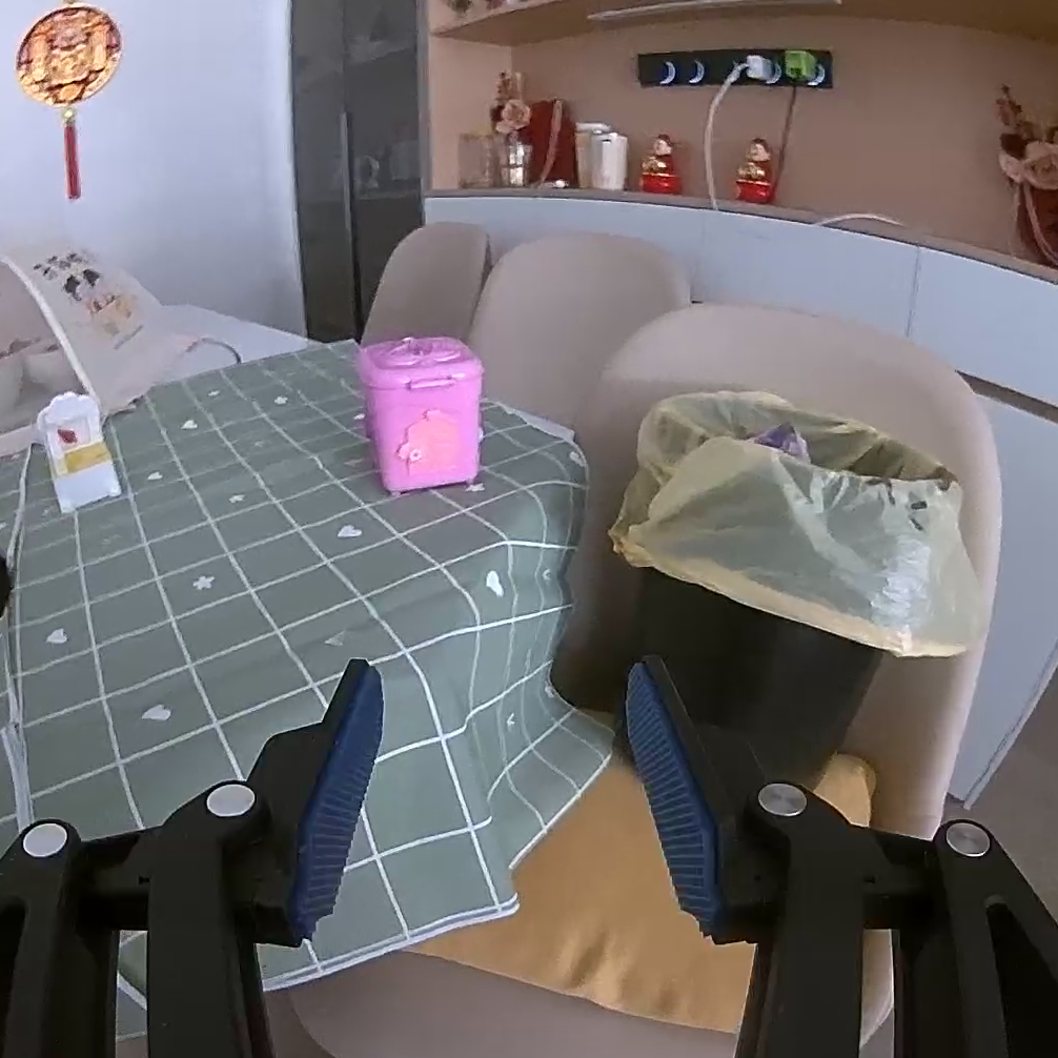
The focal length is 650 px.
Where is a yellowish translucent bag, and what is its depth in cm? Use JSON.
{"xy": [849, 541], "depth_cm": 30.5}
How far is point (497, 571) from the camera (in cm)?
37.7
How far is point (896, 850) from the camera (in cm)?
6.8
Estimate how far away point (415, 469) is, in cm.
44.2
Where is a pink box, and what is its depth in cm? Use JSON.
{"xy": [423, 384], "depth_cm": 40.6}
